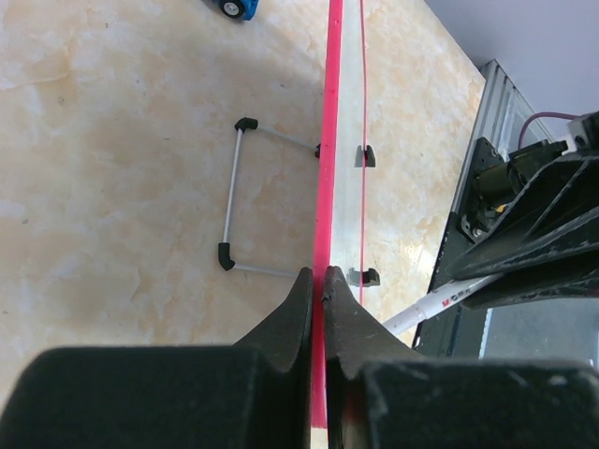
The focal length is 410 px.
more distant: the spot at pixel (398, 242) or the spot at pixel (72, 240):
spot at pixel (398, 242)
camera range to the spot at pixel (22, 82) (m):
0.319
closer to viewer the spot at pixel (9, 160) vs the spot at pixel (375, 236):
spot at pixel (9, 160)
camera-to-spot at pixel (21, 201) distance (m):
0.302
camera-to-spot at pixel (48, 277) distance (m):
0.300
